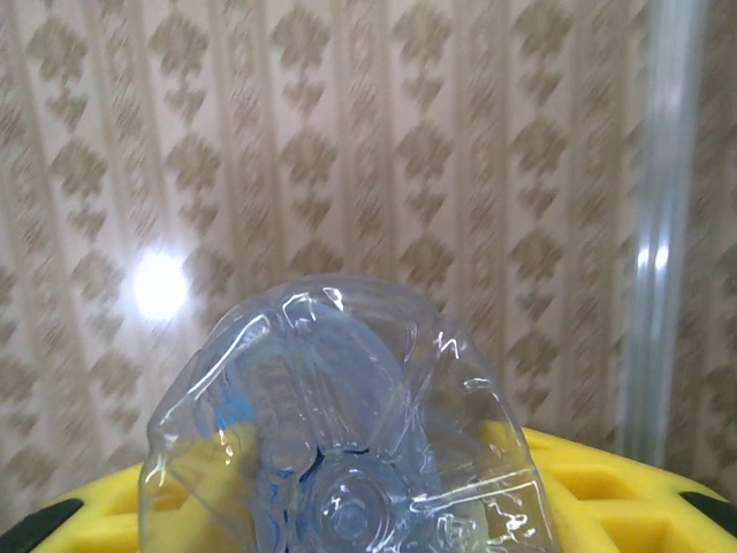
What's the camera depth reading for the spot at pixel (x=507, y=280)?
Roughly 0.583 meters.
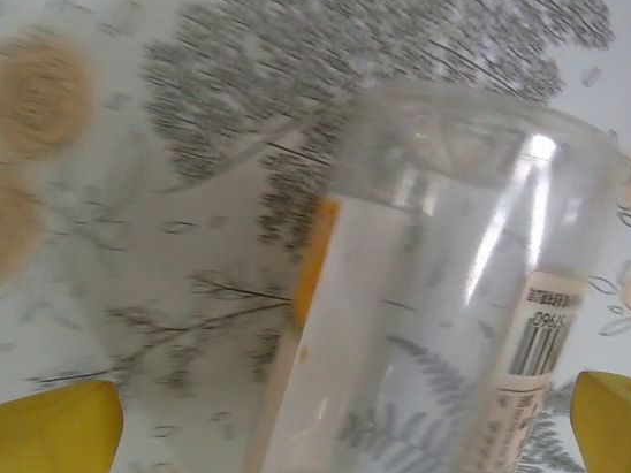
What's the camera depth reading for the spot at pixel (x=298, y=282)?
Roughly 0.131 meters.
